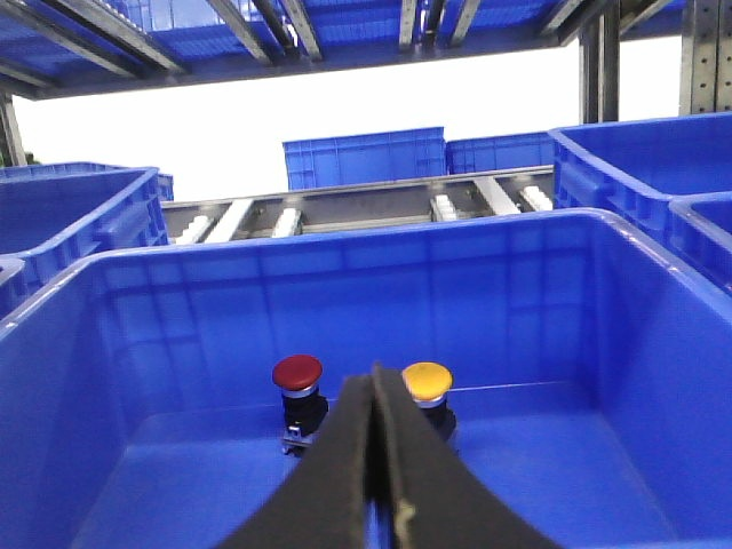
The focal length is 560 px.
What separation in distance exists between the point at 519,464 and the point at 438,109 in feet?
5.990

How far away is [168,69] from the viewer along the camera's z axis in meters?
2.019

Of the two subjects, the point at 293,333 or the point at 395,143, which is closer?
the point at 293,333

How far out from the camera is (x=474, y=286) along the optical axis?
472 millimetres

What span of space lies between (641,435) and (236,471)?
304mm

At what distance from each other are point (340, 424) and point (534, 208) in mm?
1016

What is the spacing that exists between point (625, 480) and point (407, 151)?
1207 mm

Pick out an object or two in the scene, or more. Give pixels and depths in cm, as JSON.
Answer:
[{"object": "yellow-orange button", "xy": [426, 381], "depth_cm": 40.7}, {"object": "deep blue crate", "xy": [538, 297], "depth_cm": 47.7}, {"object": "dark red button", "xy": [299, 373], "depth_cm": 43.4}]

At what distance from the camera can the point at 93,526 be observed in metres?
0.409

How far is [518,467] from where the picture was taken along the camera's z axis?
0.429m

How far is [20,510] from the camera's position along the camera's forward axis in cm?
34.3

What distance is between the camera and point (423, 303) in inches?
18.81

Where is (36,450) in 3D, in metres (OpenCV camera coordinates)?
(-0.210, 0.121, 0.365)

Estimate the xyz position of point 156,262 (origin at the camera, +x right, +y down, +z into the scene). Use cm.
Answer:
(-17.0, 0.1, 46.5)

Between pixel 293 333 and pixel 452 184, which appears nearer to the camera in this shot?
pixel 293 333

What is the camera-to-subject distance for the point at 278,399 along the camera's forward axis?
1.698 feet

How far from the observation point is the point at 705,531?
32.7cm

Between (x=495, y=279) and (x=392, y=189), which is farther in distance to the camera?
(x=392, y=189)
